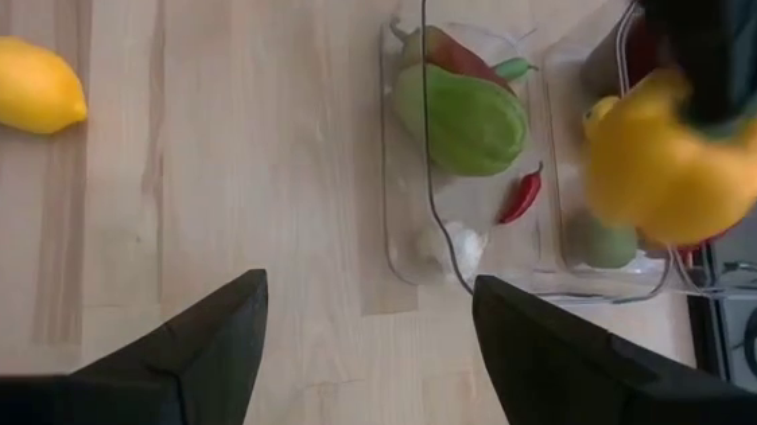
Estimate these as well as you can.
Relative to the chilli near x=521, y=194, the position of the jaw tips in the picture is lower.
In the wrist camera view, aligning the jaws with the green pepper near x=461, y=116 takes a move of 7.9 cm to the right and 1.3 cm up.
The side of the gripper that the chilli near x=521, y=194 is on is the right.
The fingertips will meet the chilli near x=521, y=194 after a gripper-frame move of 15.1 cm to the right, 6.0 cm down and 26.4 cm forward.
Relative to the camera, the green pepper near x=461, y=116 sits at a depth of 31.2 cm.
